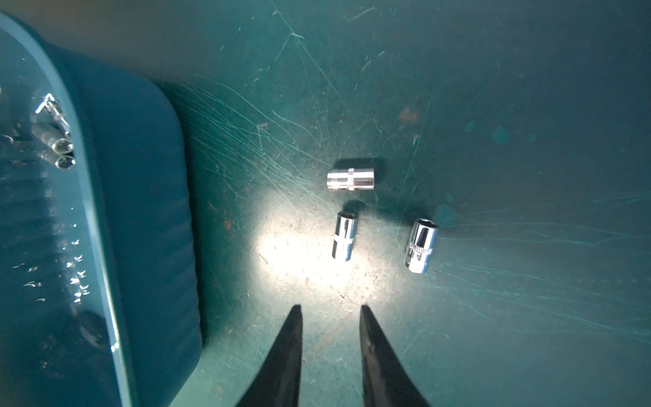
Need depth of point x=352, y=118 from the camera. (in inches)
5.0
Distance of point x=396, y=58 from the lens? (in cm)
11.7
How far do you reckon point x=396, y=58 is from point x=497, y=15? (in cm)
4.6
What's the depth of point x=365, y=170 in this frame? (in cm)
12.4
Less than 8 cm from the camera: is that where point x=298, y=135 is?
No.
